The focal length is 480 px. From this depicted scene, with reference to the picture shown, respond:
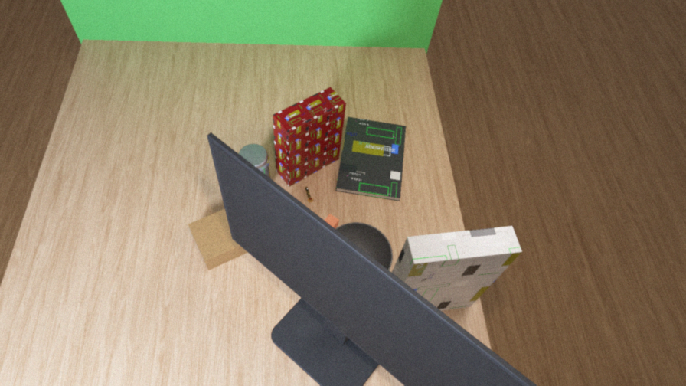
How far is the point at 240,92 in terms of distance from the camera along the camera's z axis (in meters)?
1.383

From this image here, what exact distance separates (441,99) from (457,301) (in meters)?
1.754

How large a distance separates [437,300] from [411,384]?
218 millimetres

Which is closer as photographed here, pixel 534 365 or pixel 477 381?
pixel 477 381

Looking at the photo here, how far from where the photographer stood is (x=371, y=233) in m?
1.125

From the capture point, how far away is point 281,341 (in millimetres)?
1005

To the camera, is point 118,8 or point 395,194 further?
point 118,8

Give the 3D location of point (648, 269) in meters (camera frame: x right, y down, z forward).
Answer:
(1.378, 0.347, 2.148)

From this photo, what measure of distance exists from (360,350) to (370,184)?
1.375 ft

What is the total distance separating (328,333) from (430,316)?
0.461 metres

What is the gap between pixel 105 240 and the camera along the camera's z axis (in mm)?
1104

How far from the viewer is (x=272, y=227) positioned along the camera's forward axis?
0.787m

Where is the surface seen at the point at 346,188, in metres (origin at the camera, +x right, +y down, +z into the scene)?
(0.009, -0.013, 1.220)

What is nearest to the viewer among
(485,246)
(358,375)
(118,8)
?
(485,246)

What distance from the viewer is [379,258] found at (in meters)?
1.119

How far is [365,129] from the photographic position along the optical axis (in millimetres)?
1330

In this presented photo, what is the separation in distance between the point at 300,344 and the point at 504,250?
18.29 inches

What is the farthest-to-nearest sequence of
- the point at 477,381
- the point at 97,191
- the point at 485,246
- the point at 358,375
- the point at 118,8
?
the point at 118,8 → the point at 97,191 → the point at 358,375 → the point at 485,246 → the point at 477,381

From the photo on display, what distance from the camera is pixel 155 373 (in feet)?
3.151

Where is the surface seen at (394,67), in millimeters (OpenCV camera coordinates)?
(162, -395, 1495)

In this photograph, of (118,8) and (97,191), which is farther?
(118,8)

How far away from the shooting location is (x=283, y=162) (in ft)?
3.818

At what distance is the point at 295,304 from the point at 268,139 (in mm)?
475
